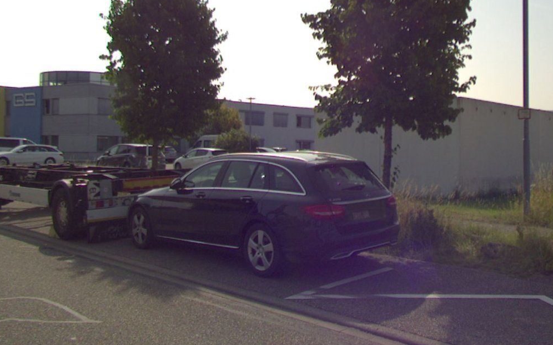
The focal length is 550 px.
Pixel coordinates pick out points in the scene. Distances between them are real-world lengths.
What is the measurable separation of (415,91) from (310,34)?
6.04 feet

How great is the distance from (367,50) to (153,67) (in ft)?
18.4

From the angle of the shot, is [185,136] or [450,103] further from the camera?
[185,136]

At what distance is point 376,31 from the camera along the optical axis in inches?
315

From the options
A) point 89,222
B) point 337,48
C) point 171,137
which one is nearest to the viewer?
point 337,48

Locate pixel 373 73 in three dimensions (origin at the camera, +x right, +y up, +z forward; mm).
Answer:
(1500, 1482, 8383)

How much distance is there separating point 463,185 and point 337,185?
35.9 ft

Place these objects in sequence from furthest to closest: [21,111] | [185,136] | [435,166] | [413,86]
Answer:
[21,111], [435,166], [185,136], [413,86]

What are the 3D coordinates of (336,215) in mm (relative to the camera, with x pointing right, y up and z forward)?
(690, -467, 6241)

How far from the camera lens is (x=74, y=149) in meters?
51.3

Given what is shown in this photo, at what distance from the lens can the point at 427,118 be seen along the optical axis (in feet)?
27.2

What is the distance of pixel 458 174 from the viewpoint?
52.6ft

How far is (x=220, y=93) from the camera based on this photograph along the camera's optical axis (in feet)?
45.8

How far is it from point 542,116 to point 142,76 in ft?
49.1

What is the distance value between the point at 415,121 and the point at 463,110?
108cm

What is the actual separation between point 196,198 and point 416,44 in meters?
4.10

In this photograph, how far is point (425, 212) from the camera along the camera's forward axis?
8.05 metres

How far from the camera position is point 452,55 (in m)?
8.96

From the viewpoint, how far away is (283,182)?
698 cm

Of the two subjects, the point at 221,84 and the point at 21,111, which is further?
the point at 21,111

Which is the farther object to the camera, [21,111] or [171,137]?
[21,111]

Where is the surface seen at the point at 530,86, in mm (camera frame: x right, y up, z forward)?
(4951, 1627, 10359)

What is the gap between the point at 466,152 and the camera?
637 inches
